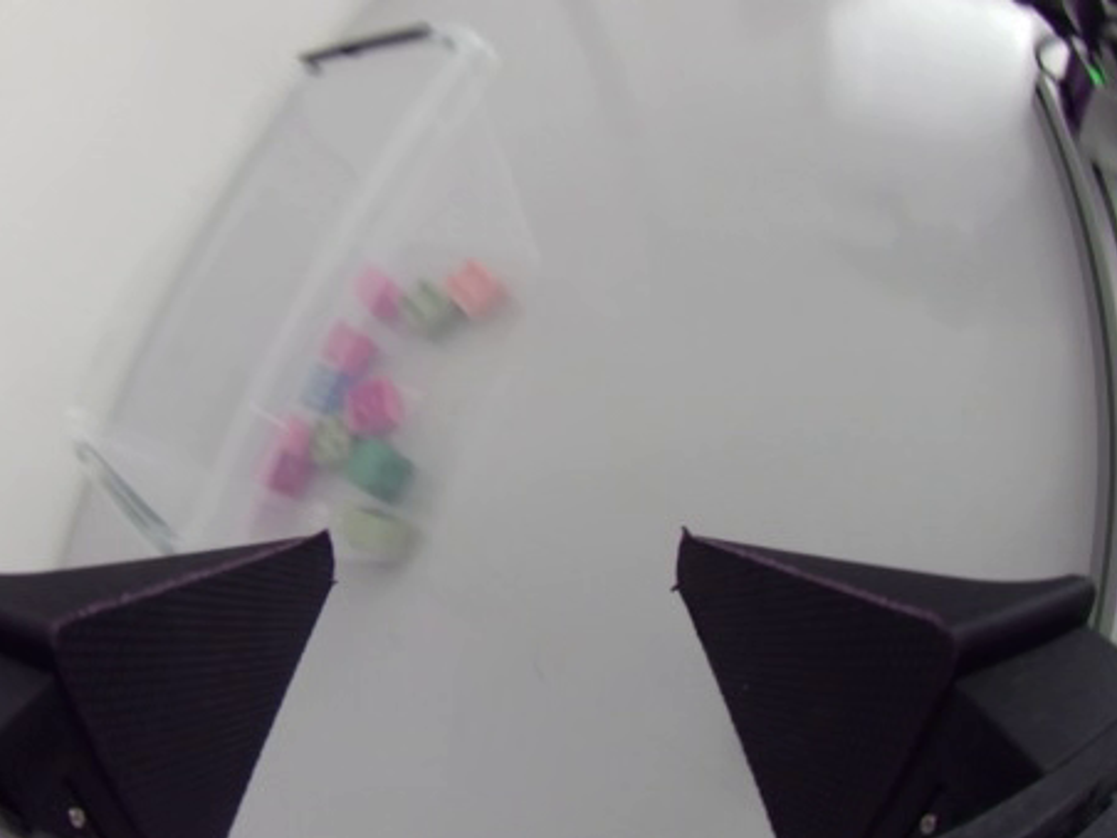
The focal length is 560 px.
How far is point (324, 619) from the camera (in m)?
0.345
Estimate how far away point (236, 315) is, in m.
0.506
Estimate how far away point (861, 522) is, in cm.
24.7
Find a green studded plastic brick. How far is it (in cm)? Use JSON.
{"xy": [381, 468], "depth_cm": 33.8}
